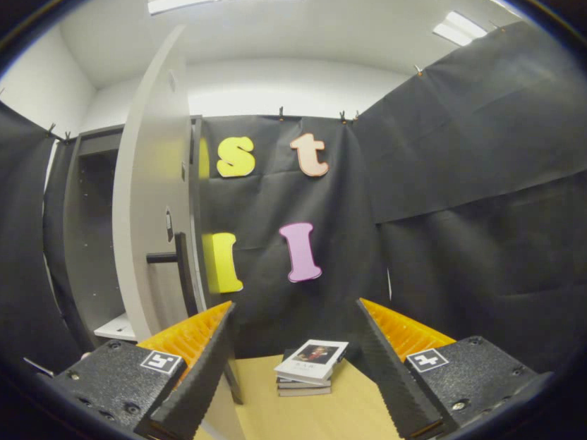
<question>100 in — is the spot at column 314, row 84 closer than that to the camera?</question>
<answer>yes</answer>
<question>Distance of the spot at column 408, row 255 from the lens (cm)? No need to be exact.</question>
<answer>79 cm</answer>
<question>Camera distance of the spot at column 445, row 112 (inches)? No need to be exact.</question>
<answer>24 in</answer>
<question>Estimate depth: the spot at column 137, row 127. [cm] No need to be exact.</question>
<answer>14 cm</answer>
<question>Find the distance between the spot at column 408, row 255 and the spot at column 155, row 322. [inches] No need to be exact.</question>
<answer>34 in</answer>
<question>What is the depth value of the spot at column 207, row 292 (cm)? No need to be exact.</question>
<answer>46 cm</answer>
